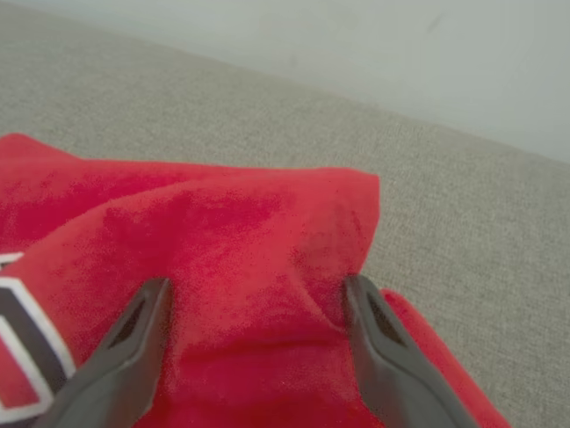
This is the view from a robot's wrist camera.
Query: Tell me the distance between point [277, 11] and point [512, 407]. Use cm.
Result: 39.6 cm
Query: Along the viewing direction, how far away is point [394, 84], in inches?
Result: 16.8 in
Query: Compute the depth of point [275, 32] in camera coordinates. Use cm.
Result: 44.4 cm
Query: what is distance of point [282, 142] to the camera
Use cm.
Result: 24.3 cm
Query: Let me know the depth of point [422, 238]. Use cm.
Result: 19.0 cm
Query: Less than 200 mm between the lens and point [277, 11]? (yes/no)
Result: No
